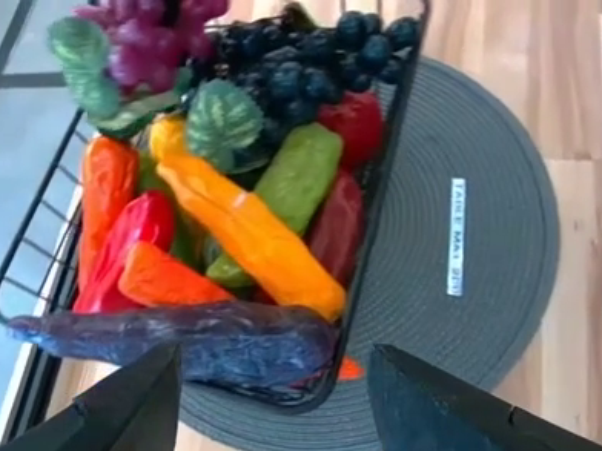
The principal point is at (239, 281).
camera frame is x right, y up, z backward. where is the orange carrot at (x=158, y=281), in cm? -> (-4.2, -0.1, -26.5)
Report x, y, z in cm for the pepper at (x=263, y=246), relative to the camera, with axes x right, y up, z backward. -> (1.3, 1.8, -26.1)
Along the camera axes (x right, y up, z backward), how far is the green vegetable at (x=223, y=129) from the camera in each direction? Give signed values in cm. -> (-0.8, 8.4, -27.6)
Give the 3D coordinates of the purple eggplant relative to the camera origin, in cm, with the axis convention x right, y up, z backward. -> (1.0, -3.0, -22.9)
